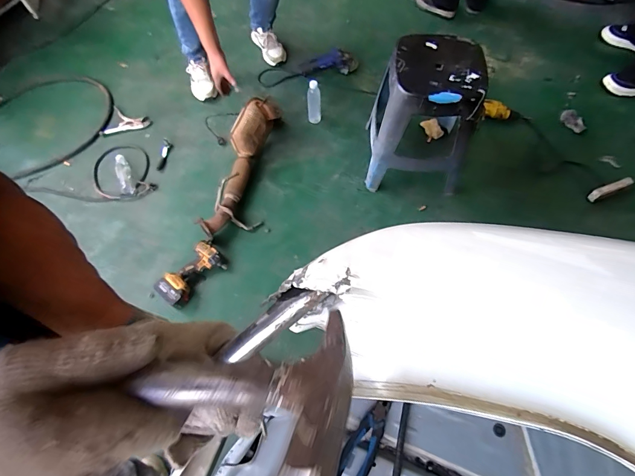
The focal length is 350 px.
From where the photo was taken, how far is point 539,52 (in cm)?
183.4

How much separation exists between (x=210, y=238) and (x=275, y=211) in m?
0.28

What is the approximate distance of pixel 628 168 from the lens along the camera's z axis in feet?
4.99

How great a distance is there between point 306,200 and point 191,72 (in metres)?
0.93

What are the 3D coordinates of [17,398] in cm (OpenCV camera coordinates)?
(-13.6, 7.2, 16.0)

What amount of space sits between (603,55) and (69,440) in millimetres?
2546

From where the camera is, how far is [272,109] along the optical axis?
1517mm

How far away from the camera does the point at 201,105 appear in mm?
1731

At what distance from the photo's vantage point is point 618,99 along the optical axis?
65.17 inches

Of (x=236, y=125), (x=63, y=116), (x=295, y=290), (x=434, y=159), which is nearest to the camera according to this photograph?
(x=295, y=290)

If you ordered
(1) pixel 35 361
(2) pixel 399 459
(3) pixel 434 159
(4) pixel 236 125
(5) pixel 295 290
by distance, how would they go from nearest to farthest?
1. (1) pixel 35 361
2. (5) pixel 295 290
3. (2) pixel 399 459
4. (3) pixel 434 159
5. (4) pixel 236 125

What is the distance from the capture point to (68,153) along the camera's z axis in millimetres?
1663

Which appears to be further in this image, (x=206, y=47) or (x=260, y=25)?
(x=260, y=25)

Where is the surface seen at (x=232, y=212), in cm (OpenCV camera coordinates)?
(-34.3, -10.1, 143.4)

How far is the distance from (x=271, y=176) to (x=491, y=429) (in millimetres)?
1196

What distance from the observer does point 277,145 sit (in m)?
1.62

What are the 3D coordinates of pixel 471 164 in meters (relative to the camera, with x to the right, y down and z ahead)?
(0.701, -0.333, 1.612)

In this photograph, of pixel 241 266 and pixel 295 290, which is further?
pixel 241 266

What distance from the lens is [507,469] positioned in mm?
639

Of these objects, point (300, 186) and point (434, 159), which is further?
point (300, 186)

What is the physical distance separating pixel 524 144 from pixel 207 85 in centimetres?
150.0

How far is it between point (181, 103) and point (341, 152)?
853 mm

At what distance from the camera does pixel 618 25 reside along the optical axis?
6.011ft
